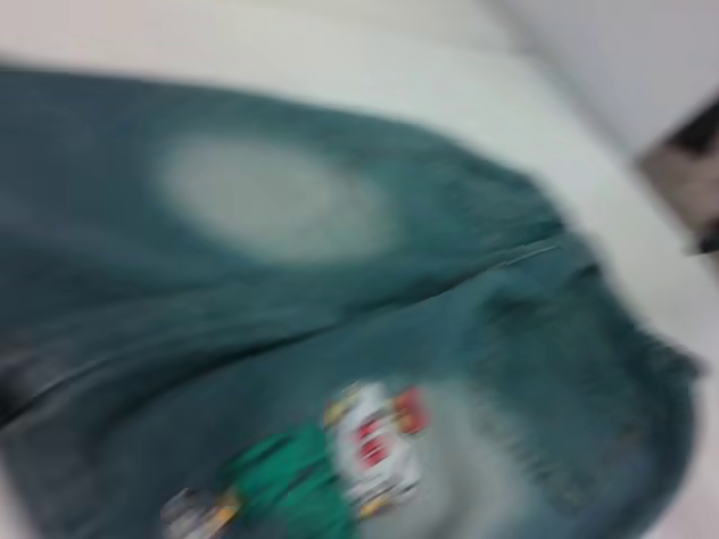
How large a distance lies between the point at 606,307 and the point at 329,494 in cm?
33.4

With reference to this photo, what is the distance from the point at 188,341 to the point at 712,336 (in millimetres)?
610

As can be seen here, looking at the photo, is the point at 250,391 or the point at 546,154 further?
the point at 546,154

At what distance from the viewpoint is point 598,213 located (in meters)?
0.720

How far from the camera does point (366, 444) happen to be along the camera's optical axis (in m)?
0.314

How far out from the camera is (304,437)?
0.933 ft

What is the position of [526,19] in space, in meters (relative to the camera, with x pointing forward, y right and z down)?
(0.945, 0.224, -0.337)

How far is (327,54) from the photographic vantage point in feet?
1.834

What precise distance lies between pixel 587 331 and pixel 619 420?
0.068m

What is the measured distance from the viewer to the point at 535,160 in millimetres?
701

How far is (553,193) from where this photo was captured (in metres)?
0.677

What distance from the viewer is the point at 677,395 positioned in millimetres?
506

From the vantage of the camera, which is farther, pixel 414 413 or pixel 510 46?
pixel 510 46

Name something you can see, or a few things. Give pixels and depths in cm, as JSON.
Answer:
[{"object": "shorts", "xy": [337, 281], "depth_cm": 34.9}]

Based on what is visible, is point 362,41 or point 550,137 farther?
point 550,137

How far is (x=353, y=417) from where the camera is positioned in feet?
1.028

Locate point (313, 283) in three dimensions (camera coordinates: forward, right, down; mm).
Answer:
(338, -23, 7)

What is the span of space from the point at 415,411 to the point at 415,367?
0.073 ft
